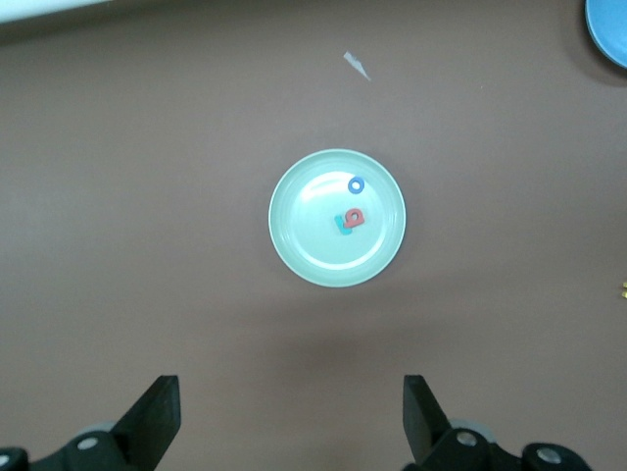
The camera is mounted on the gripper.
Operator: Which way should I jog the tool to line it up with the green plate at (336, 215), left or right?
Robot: right
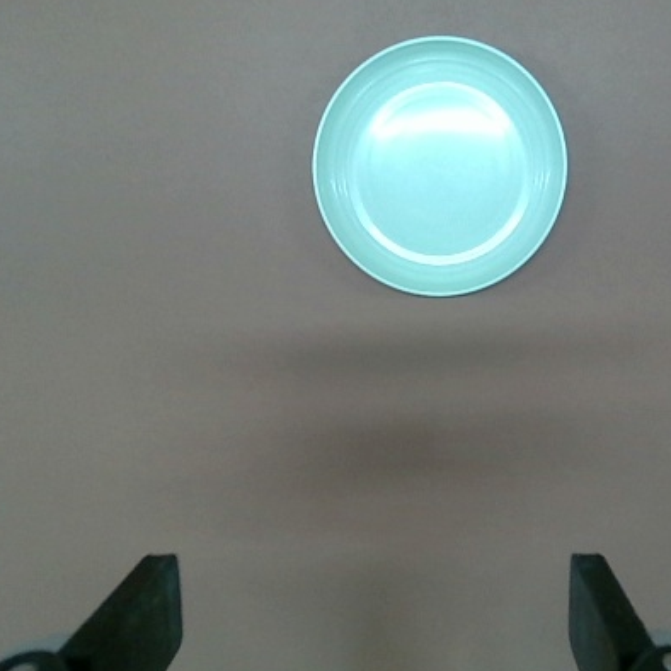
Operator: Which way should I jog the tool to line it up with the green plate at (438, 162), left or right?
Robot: right
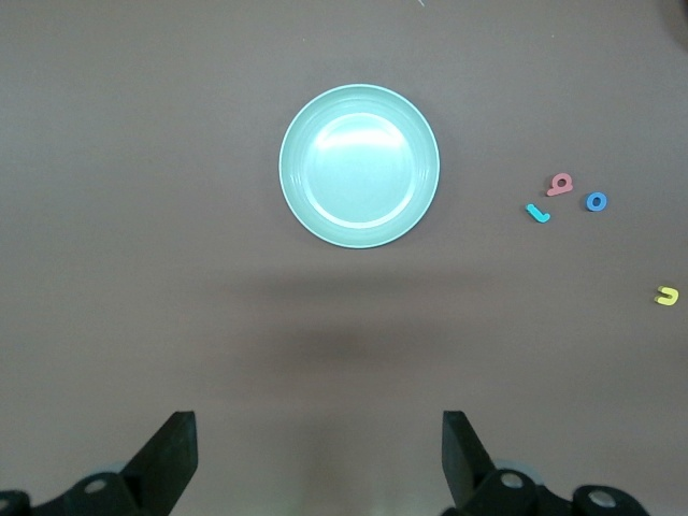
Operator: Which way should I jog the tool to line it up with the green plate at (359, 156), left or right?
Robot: right
